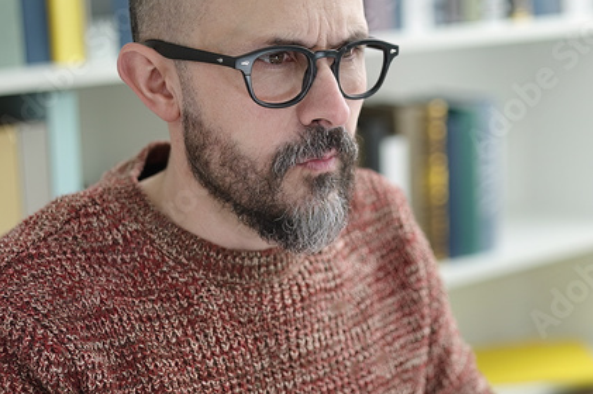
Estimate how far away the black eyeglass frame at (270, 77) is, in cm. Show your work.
Edge pixels: (147, 46), (396, 44)
True size ≈ 24.2 cm
Size in the image = √((396 - 147)² + (46 - 44)²) = 249 px
Focal length ≈ 1260 px
Distance = focal length · true size / size in the image = 1260 · 24.2 / 249 = 122.5 cm
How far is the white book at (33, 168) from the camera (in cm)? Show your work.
Edge pixels: (30, 121), (38, 210)
True size ≈ 13.3 cm
Size in the image = √((38 - 30)² + (210 - 121)²) = 89 px
Distance = focal length · true size / size in the image = 1260 · 13.3 / 89 = 188.3 cm
